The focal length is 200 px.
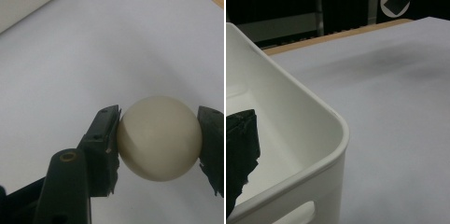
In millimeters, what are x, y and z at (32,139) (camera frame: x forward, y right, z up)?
(217, -80, -28)

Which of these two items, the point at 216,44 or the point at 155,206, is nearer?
the point at 155,206

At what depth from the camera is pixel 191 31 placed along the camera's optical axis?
238mm

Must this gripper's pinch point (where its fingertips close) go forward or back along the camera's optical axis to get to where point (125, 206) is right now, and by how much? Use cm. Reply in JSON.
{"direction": "forward", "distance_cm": 8.3}

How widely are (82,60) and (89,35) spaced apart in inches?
1.34

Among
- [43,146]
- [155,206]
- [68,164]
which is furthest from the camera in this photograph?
[43,146]

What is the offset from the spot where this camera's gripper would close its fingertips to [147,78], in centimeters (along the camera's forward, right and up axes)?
(11.5, 1.8, 4.4)

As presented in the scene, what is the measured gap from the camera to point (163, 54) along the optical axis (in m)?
0.232

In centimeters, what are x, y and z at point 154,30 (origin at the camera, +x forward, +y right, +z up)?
(24.2, 5.2, 10.0)

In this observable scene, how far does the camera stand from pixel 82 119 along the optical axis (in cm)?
21.9

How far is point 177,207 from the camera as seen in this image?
0.188 m

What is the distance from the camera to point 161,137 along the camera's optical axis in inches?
2.87

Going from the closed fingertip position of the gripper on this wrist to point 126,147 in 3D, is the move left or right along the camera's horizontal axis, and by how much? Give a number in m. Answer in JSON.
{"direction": "left", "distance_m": 0.017}

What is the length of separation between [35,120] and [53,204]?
7.24 inches

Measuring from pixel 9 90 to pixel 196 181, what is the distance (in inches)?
8.58

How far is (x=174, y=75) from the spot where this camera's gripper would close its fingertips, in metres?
0.133

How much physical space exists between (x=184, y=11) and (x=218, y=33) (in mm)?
51

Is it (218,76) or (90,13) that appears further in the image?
(90,13)

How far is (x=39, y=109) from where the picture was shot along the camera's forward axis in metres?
0.225

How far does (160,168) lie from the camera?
78 mm

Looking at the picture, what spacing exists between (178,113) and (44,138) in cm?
17.1

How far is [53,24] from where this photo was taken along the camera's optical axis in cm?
25.3

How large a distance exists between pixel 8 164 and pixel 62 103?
7.9 cm

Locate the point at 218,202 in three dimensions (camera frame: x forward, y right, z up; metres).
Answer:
(0.185, 0.104, -0.089)

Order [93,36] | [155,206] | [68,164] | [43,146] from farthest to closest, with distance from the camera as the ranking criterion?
[93,36] > [43,146] > [155,206] > [68,164]

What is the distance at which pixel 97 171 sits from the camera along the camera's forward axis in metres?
0.075

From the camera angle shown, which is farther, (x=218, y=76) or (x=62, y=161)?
(x=218, y=76)
